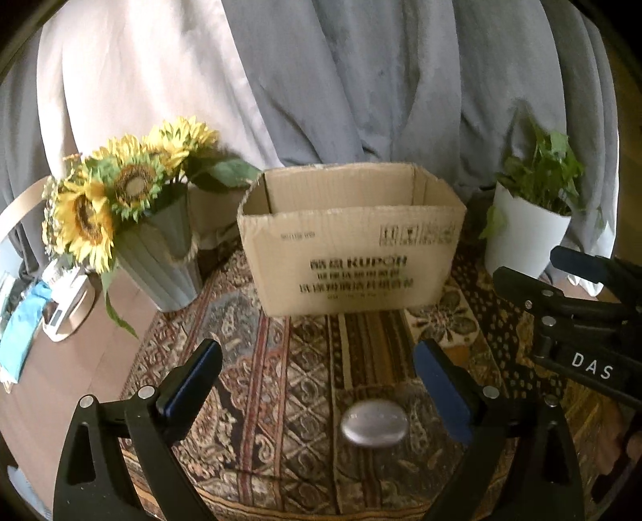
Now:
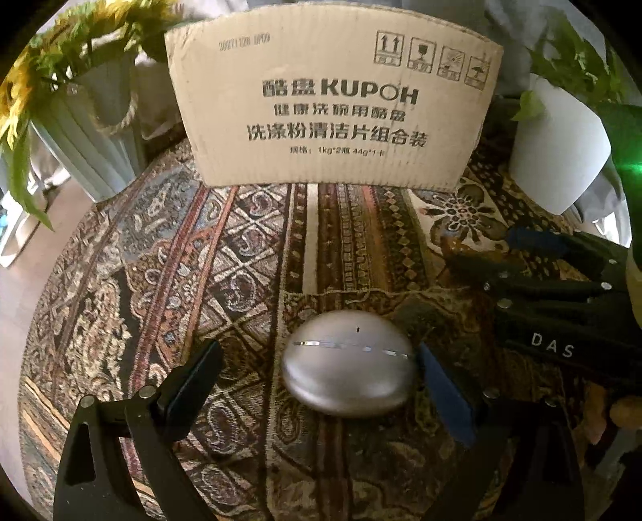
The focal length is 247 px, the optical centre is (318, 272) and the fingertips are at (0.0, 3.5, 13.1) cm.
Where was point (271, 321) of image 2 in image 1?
[329, 405]
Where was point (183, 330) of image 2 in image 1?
[276, 415]
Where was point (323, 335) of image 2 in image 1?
[359, 411]
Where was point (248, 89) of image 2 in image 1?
[300, 263]
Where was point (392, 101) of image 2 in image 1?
[391, 266]
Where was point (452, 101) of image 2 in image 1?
[429, 256]
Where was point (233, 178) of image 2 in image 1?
[287, 311]
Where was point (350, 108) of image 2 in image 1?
[365, 273]
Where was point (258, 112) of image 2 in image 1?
[307, 277]
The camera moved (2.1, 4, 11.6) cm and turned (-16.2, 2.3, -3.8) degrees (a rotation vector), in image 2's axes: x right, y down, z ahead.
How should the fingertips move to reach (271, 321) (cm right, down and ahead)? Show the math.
In image 1: (329, 405)
Lens distortion: large, but it has little effect on this depth
Corrected for the turn = (329, 405) rotated by (16.2, -2.3, 3.8) degrees = (313, 325)
Disparity in x = 313 - 271 = 42 px
Pixels from centre = 313 - 318 = -5 px
Depth = (focal length * move right - pixels from centre * move ahead) / disparity = (247 * 2.1 - (-5) * 11.6) / 42 = (518.7 - (-58)) / 42 = 576.7 / 42 = 13.7 cm
Right of the camera = (x - centre x) * depth / focal length = (271 - 318) * 13.7 / 247 = -2.6 cm
Down from the camera = (y - centre y) * depth / focal length = (321 - 272) * 13.7 / 247 = 2.7 cm
From the fingertips = (right, down, depth) - fingertips = (-2.6, 2.7, 13.7) - (0.0, 3.5, 13.1) = (-2.6, -0.8, 0.6) cm
Is that point where the fingertips would close? maybe
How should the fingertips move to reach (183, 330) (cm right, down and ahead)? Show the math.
In image 1: (276, 415)
Lens distortion: too large to triangulate
Estimated depth: about 12.6 cm
Right of the camera: about -7.8 cm
Down from the camera: about 3.4 cm
From the fingertips = (right, down, depth) - fingertips = (-7.8, 3.4, 12.6) - (0.0, 3.5, 13.1) = (-7.8, -0.1, -0.5) cm
Is that point where the fingertips would close? no
